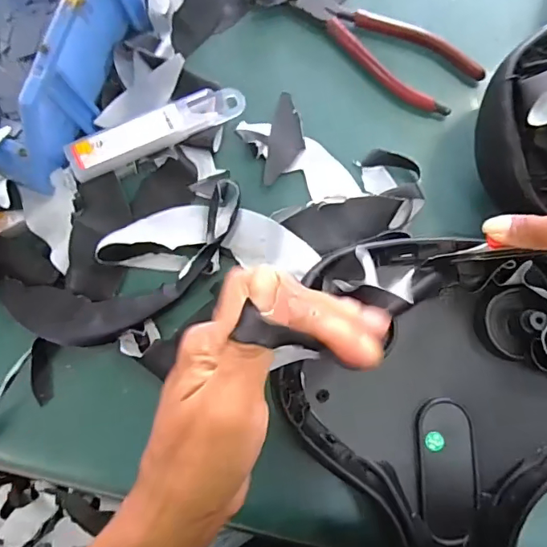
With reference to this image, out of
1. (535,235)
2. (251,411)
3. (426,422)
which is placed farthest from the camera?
(426,422)

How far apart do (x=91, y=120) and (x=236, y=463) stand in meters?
0.261

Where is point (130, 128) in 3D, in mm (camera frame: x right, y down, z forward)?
(-97, -99, 333)

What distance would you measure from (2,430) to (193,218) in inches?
7.46

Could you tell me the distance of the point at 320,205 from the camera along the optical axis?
333mm

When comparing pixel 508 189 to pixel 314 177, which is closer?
pixel 508 189

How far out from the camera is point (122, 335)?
0.325 metres

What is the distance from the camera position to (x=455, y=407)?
26.5cm

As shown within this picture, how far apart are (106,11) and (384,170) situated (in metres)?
0.218

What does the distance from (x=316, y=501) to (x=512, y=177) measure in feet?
0.975

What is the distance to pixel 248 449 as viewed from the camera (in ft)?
0.598

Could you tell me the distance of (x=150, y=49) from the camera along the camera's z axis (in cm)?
34.9

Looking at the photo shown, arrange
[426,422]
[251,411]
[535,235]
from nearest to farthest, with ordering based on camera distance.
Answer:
[251,411] < [535,235] < [426,422]

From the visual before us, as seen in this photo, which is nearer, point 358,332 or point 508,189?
point 358,332

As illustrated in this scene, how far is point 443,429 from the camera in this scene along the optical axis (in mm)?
264

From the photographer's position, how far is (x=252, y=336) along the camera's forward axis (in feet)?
0.597

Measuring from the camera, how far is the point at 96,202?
13.33 inches

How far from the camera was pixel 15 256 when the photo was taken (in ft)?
1.102

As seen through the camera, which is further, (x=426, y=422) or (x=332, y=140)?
(x=332, y=140)

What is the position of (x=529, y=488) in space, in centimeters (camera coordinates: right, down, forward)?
(13.6, 11.4, 24.9)

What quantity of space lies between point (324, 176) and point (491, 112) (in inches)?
4.49

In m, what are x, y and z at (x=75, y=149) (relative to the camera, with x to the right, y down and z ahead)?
(-0.132, -0.083, 0.327)

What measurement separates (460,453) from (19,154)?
0.317 m
